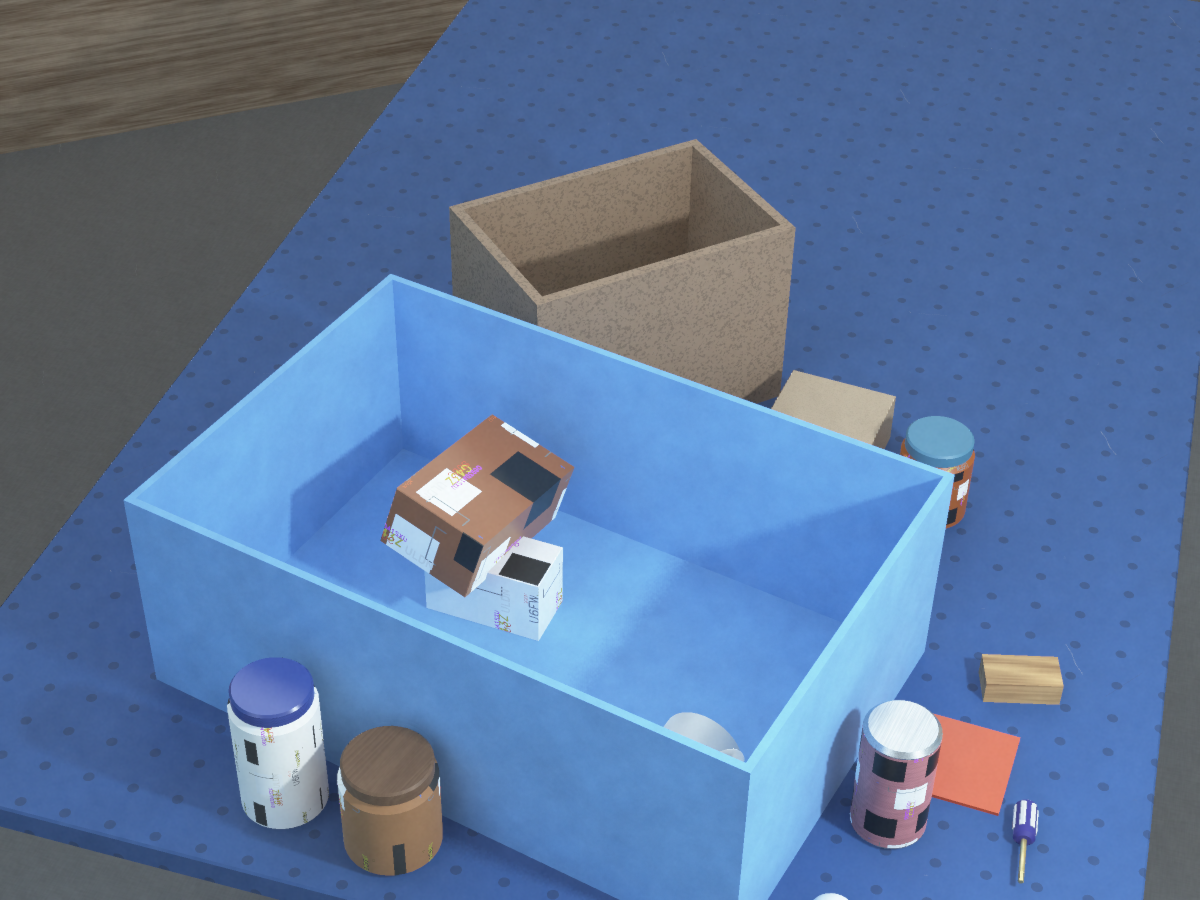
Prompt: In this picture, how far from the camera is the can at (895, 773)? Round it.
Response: 162 centimeters

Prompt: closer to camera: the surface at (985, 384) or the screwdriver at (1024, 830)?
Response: the screwdriver at (1024, 830)

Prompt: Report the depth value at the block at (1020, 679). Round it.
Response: 180 centimeters

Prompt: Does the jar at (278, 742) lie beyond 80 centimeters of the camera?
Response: yes

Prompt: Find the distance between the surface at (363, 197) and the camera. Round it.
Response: 247 centimeters

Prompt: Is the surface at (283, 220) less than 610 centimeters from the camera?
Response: yes

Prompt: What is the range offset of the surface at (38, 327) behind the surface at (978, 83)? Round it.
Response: 87 centimeters

